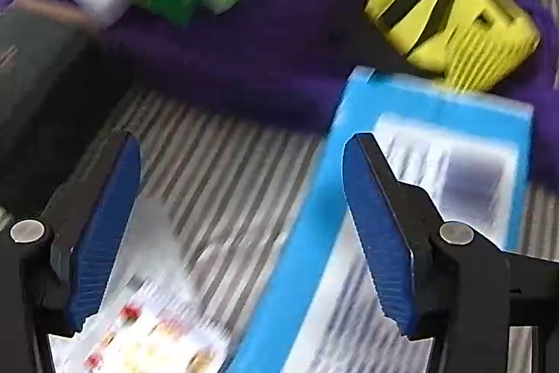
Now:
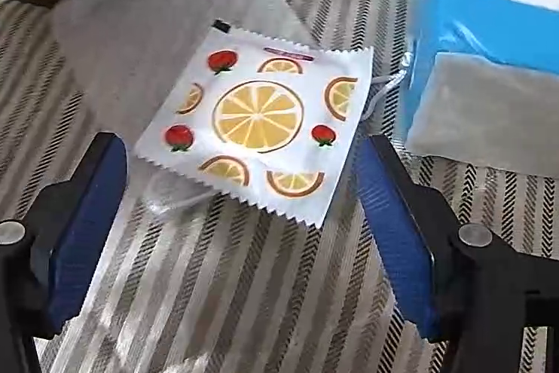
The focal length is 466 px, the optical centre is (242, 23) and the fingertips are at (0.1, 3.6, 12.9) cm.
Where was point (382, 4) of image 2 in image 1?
[271, 274]
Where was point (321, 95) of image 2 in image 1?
[185, 365]
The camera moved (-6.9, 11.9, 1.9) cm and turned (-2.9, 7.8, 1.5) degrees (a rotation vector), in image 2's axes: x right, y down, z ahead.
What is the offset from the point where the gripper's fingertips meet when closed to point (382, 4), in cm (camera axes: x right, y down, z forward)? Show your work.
Same point in image 1: (271, 274)
Lens distortion: too large to triangulate
Depth ≈ 18.8 cm
Right of the camera ≈ 5.8 cm
Down from the camera ≈ -0.8 cm
Offset = (right, down, depth) - fingertips = (5.8, -0.8, 18.8) - (0.1, 3.6, 12.9) = (5.7, -4.4, 5.9) cm
Between the fingers? no
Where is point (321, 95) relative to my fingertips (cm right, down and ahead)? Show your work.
Same point in image 1: (185, 365)
Lens distortion: too large to triangulate
Depth ≈ 14.9 cm
Right of the camera = (x - centre x) * depth / focal length = (321 - 242) * 14.9 / 466 = 2.5 cm
Down from the camera = (y - centre y) * depth / focal length = (95 - 23) * 14.9 / 466 = 2.3 cm
Offset = (right, down, depth) - fingertips = (2.5, 2.3, 14.9) - (0.1, 3.6, 12.9) = (2.4, -1.3, 2.0) cm
Between the fingers? no
